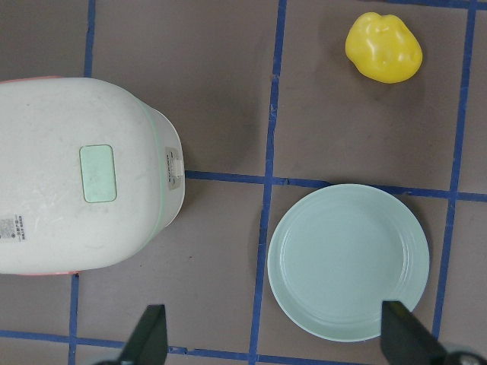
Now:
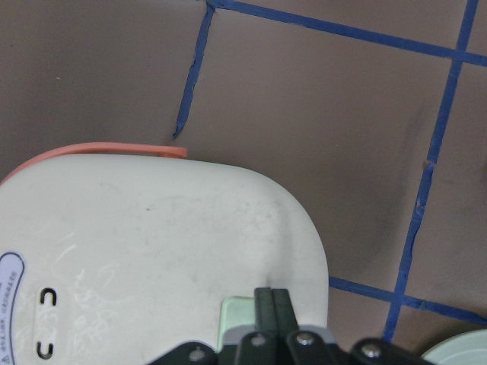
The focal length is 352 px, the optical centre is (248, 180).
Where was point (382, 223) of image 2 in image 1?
[248, 127]
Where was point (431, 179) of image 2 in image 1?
[278, 88]
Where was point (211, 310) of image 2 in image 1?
[74, 156]
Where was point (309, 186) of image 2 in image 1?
[190, 109]
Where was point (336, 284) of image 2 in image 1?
[222, 178]
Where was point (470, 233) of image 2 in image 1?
[312, 123]
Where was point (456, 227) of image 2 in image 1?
[302, 121]
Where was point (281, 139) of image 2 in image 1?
[164, 77]
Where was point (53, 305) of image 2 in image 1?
out of view
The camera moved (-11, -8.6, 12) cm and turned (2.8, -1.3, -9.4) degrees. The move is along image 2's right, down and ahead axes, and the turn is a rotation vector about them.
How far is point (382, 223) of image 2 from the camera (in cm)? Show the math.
In image 1: (248, 127)
Lens distortion: small
Corrected for the turn = (248, 127) rotated by (-2.8, 1.3, 9.4) degrees = (263, 146)
Shift in x = 263 - 382 = -119 px
Pixels from centre = 263 - 248 = 15 px
Depth = (focal length * move right - pixels from centre * move ahead) / shift = (352 * (-11) - 15 * 12) / (-119) = (-3872 - 180) / (-119) = -4052 / (-119) = 34.1 cm
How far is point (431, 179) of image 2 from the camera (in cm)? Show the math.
In image 1: (278, 88)
Lens distortion: small
Corrected for the turn = (278, 88) rotated by (-2.8, 1.3, 9.4) degrees = (299, 113)
Shift in x = 299 - 431 = -132 px
Pixels from centre = 299 - 248 = 51 px
Depth = (focal length * move right - pixels from centre * move ahead) / shift = (352 * (-11) - 51 * 12) / (-132) = (-3872 - 612) / (-132) = -4484 / (-132) = 34.0 cm
